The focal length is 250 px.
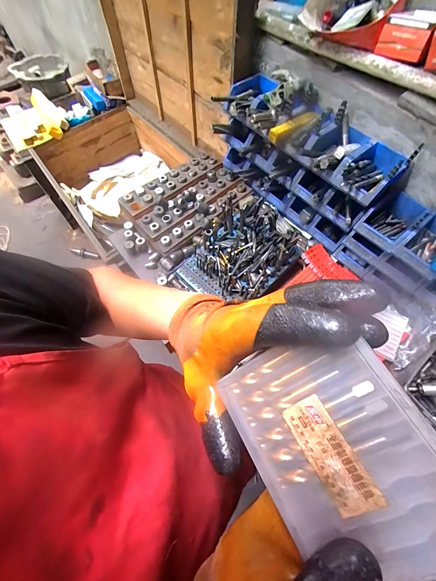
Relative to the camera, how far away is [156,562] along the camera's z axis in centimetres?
22.2

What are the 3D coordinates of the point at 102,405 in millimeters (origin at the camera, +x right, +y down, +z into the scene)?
(-109, 109, 239)

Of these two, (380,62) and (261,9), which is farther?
(261,9)

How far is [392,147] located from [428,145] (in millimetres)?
79

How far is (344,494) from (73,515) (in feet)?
0.65

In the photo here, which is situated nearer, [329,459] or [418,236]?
[329,459]

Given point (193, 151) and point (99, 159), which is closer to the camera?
point (193, 151)

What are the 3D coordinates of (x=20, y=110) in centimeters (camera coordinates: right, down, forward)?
(-121.7, -110.4, 155.9)

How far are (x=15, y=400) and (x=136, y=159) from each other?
5.661ft

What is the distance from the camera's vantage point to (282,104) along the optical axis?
70.0 centimetres

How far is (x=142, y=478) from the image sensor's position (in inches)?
9.97

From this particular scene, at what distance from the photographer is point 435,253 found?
1.994 feet

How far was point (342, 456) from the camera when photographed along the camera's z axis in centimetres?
13.9

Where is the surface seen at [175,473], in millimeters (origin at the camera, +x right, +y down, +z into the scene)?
(-47, 203, 280)

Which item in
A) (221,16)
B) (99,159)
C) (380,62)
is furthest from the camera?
(99,159)

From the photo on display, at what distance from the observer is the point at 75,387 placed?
22.0 cm

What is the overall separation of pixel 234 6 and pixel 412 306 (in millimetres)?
883

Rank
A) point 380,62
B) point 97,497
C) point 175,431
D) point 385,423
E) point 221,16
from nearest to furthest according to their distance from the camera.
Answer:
1. point 385,423
2. point 97,497
3. point 175,431
4. point 380,62
5. point 221,16

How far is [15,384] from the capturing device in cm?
18.2

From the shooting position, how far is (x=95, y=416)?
229mm

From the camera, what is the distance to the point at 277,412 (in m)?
0.16

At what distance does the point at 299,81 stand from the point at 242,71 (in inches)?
8.18

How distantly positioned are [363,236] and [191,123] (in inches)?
36.10
